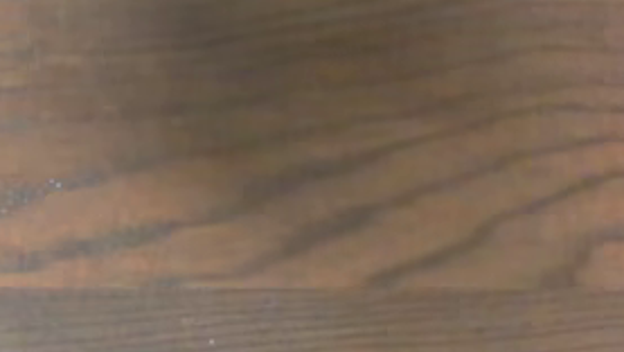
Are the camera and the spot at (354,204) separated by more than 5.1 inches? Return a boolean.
true
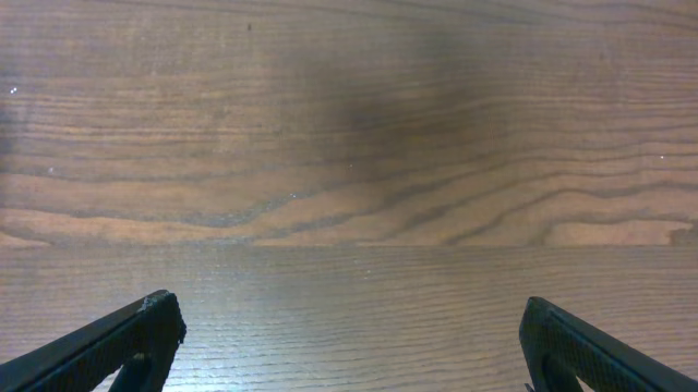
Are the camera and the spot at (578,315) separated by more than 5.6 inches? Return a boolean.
true
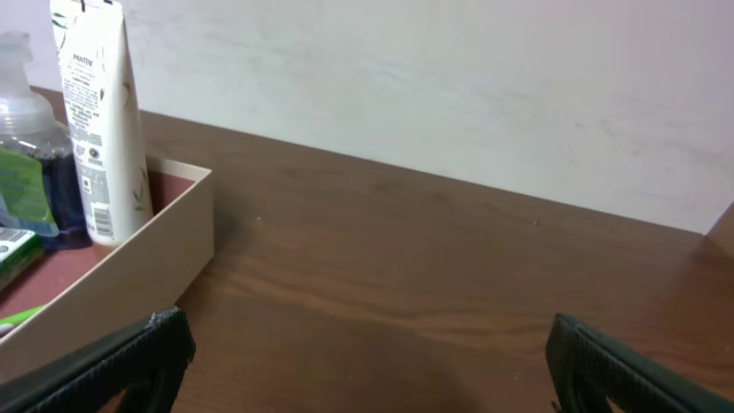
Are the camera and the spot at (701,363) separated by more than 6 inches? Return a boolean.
true
